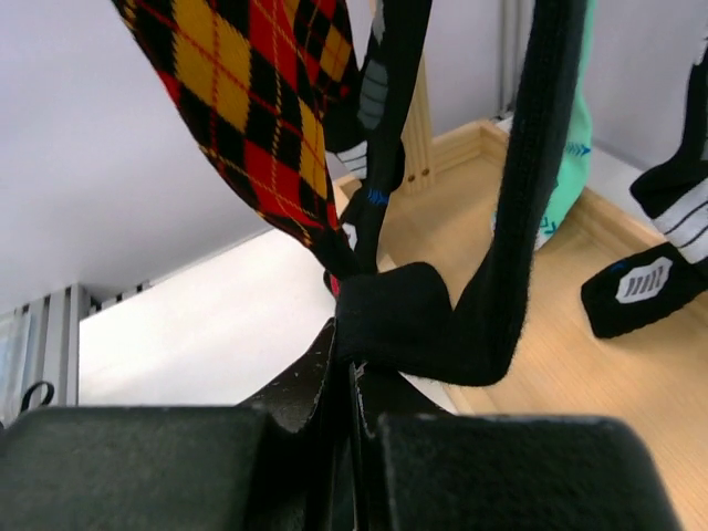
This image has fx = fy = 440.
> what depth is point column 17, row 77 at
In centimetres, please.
The depth is 44.2cm.
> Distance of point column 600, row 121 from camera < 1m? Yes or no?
Yes.
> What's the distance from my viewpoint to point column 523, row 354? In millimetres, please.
Looks like 391mm.
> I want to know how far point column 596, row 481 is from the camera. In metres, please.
Maybe 0.031m.
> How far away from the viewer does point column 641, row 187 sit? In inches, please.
Estimated at 11.5in.
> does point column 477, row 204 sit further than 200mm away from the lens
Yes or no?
Yes.
